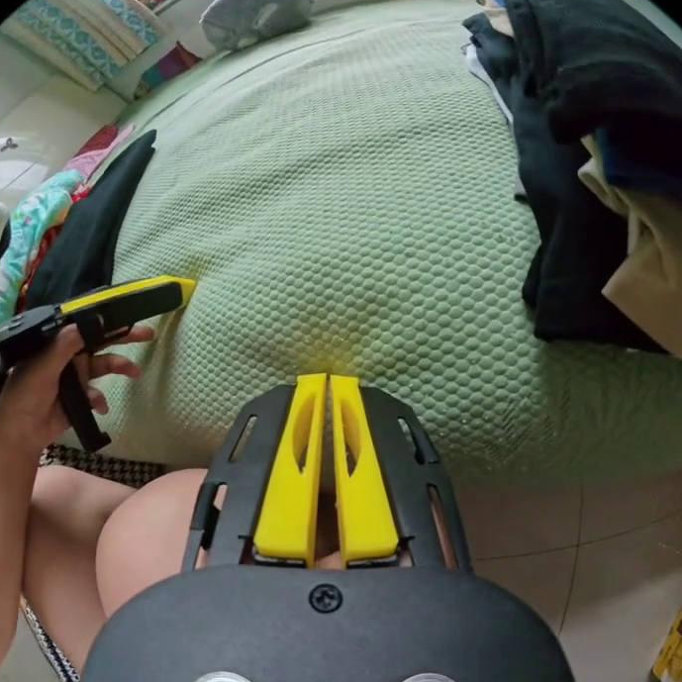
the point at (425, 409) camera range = 13 cm.
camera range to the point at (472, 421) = 12 cm.
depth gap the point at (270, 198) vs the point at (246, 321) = 4 cm.
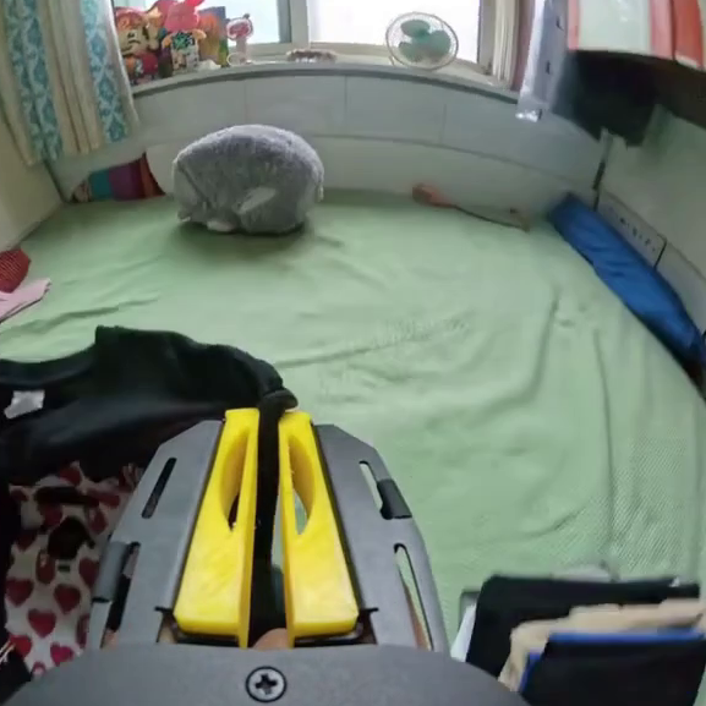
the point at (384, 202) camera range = 104 cm.
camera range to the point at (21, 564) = 20 cm.
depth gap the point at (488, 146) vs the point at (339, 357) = 49 cm.
